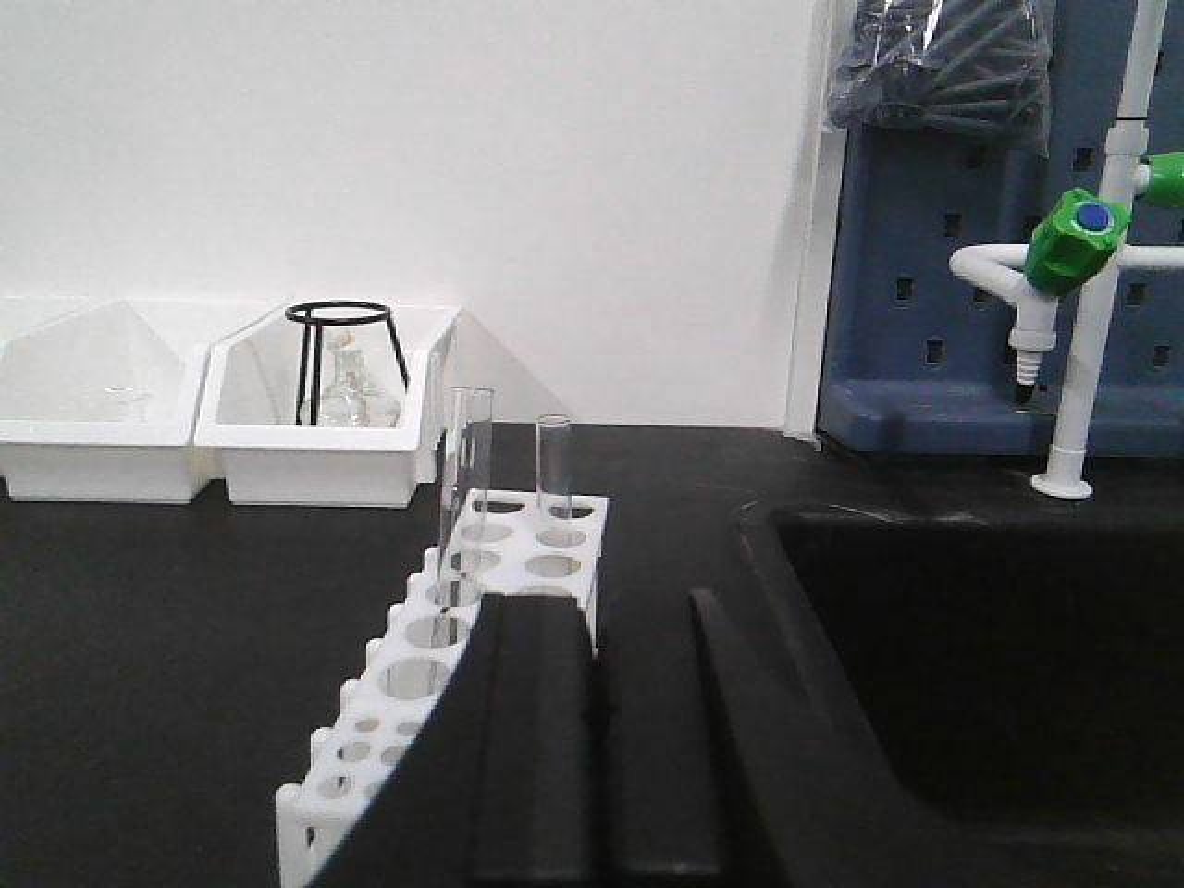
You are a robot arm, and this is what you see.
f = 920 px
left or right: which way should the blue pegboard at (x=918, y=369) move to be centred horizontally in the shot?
left
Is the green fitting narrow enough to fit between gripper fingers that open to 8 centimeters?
yep
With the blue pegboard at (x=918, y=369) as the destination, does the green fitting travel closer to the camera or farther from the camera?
farther
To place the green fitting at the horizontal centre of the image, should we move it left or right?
left
